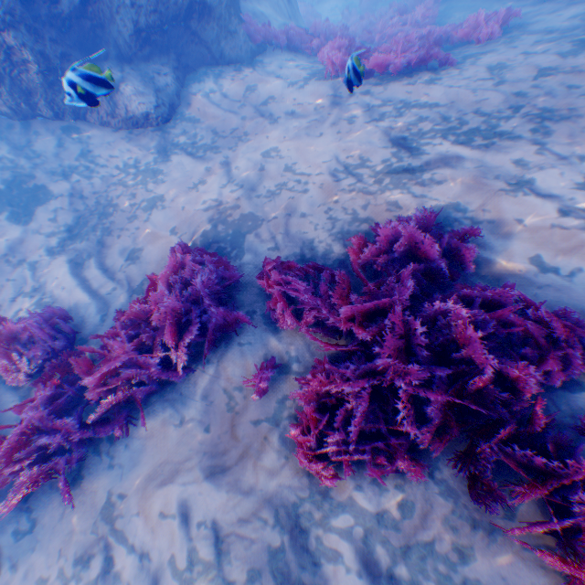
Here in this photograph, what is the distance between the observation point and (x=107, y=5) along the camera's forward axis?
6.41 metres

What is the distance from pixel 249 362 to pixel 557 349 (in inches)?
114

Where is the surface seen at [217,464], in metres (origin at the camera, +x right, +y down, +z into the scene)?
(-0.76, 1.73, 2.93)

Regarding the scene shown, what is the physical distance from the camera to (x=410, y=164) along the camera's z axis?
448cm

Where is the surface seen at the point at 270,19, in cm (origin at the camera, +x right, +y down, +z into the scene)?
(-75, -912, 977)

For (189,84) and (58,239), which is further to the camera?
(189,84)

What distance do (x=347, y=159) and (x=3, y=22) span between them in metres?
7.02

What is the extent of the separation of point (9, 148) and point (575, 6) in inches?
544

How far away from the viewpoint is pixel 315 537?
2420mm

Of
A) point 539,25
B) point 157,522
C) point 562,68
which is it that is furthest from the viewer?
point 539,25

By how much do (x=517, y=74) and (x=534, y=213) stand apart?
3.48m

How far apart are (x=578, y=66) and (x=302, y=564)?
787 centimetres

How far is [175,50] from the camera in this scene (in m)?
7.77

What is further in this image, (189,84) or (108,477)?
(189,84)

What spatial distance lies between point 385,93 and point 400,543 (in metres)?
6.99

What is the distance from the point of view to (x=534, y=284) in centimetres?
303

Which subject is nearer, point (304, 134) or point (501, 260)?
point (501, 260)

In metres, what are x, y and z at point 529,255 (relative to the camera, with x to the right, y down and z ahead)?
(2.60, -0.41, 3.21)

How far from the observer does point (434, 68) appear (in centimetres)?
625

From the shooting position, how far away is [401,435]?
2490 mm

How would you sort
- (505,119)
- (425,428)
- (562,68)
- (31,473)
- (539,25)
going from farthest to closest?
(539,25)
(562,68)
(505,119)
(31,473)
(425,428)

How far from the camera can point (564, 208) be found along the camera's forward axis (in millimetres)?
3393

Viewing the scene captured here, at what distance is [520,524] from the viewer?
2.14m
